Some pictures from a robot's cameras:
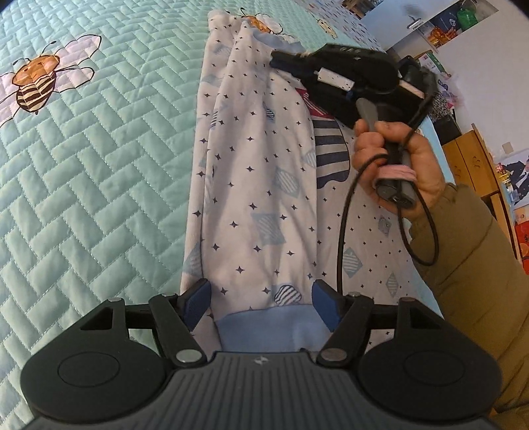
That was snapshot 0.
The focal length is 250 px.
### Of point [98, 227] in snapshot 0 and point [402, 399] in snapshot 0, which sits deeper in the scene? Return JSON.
{"estimate": "point [98, 227] in snapshot 0"}

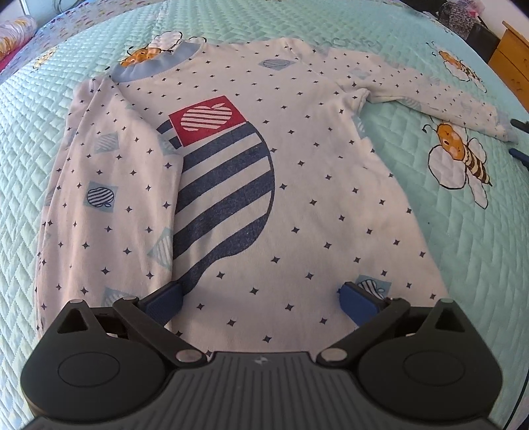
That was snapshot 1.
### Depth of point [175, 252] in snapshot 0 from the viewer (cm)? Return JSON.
{"estimate_cm": 15.2}

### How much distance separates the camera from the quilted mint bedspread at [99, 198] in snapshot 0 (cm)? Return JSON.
{"estimate_cm": 13.4}

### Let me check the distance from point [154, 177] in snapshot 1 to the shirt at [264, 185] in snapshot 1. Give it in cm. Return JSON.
{"estimate_cm": 7.9}

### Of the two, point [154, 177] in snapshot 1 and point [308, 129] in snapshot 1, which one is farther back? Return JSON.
{"estimate": "point [308, 129] in snapshot 1"}

